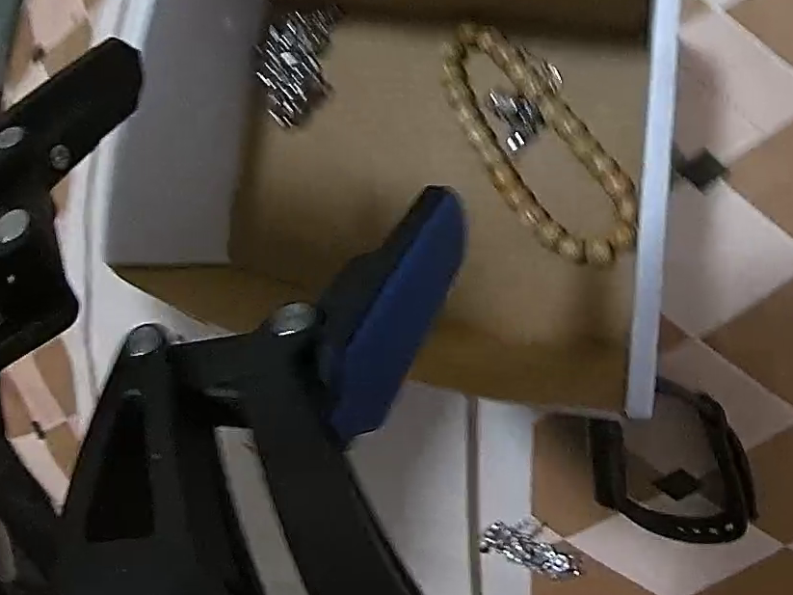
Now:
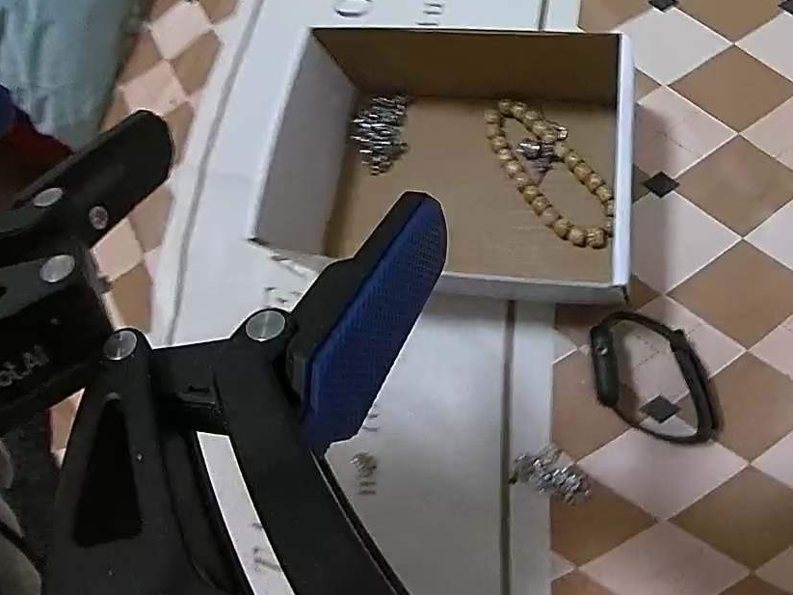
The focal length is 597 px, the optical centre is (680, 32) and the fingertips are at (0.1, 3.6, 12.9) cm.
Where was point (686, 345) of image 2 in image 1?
[718, 415]
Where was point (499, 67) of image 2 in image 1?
out of view
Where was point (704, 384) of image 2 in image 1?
[738, 461]
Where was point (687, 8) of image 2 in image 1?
out of view
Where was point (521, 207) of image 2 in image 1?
[489, 198]
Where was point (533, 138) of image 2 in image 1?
[509, 86]
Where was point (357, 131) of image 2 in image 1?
[262, 65]
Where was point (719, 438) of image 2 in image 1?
[751, 522]
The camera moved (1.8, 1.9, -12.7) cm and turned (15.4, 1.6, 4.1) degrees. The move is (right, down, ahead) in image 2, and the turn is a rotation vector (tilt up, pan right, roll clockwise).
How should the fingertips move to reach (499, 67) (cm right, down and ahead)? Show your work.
In image 1: out of view, so can't triangulate
Depth ≈ 30.4 cm
Right of the camera ≈ -9.5 cm
Down from the camera ≈ 1.9 cm
From the fingertips = (right, down, depth) − fingertips = (-9.5, 1.9, 30.4) − (0.1, 3.6, 12.9) = (-9.6, -1.7, 17.5) cm
Between the fingers? no
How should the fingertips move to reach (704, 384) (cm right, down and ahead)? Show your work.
In image 1: (738, 461)
Lens distortion: too large to triangulate
Depth ≈ 24.3 cm
Right of the camera ≈ 1.1 cm
Down from the camera ≈ 16.4 cm
From the fingertips = (right, down, depth) − fingertips = (1.1, 16.4, 24.3) − (0.1, 3.6, 12.9) = (1.0, 12.8, 11.4) cm
Between the fingers? no
